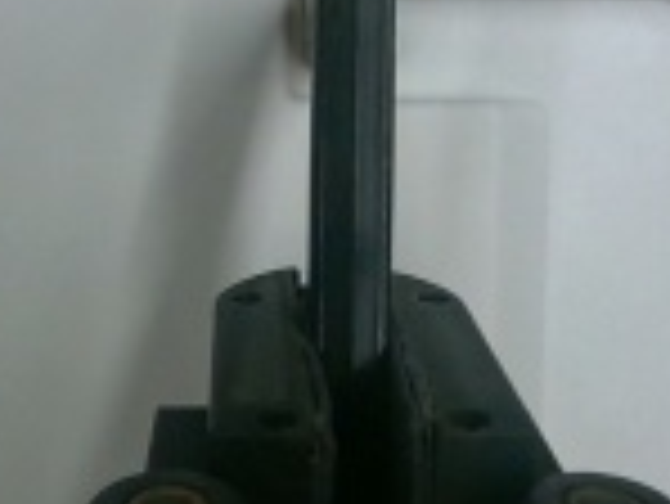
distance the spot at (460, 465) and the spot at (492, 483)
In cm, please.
0.3 cm
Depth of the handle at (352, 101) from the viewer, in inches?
3.7 in
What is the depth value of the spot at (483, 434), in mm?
79 mm
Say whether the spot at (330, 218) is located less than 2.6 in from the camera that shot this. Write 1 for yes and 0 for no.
0
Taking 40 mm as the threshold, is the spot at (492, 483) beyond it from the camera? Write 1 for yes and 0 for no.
1
